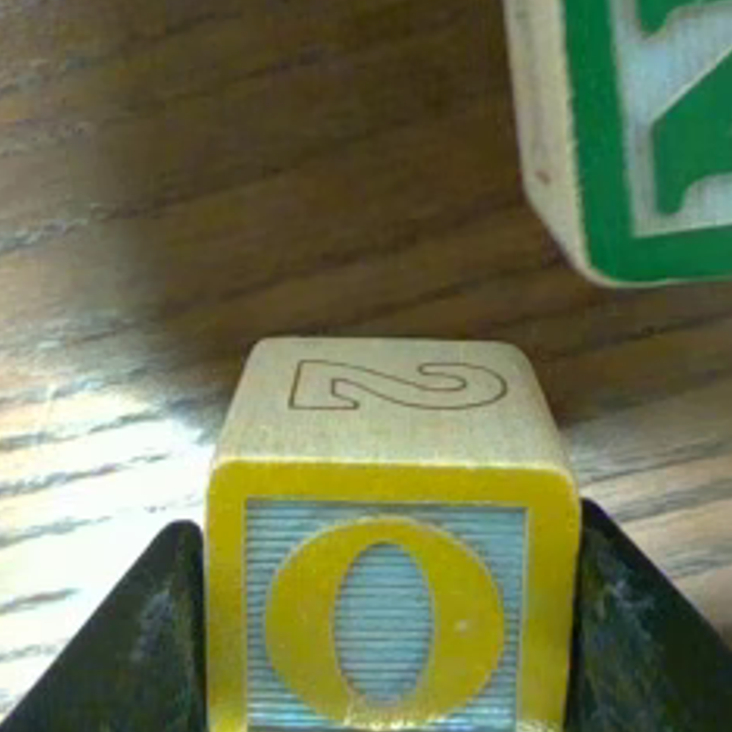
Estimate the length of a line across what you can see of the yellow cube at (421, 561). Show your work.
Actual span ≈ 3.0 cm
Edges: (208, 552), (574, 569)
Apparent span = sqrt((574 - 208)^2 + (569 - 552)^2) = 366 px
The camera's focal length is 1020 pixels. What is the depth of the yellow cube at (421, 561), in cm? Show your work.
Distance = focal length * actual span / apparent span = 1020 * 3.0 / 366 = 8.4 cm
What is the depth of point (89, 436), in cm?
11.3
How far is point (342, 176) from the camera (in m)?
0.11
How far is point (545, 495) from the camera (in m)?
0.08
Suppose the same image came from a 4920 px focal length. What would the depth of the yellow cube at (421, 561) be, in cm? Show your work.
Distance = focal length * actual span / apparent span = 4920 * 3.0 / 366 = 40.3 cm
